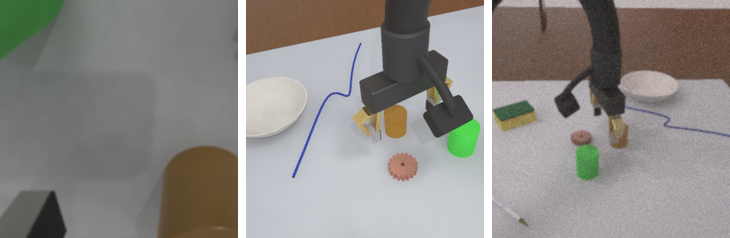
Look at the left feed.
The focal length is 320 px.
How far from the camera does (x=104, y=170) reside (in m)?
0.166

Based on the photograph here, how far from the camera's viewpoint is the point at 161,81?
13.5 centimetres

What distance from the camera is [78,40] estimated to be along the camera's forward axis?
0.436ft

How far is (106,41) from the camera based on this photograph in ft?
0.429

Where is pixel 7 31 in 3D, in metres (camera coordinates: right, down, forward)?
(-0.026, -0.021, 0.088)

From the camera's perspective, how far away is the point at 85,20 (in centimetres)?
12.8

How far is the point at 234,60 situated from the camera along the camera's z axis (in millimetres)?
124

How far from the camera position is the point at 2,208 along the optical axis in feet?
0.628

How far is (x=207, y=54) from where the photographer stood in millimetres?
125

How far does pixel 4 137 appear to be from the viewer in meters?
0.165
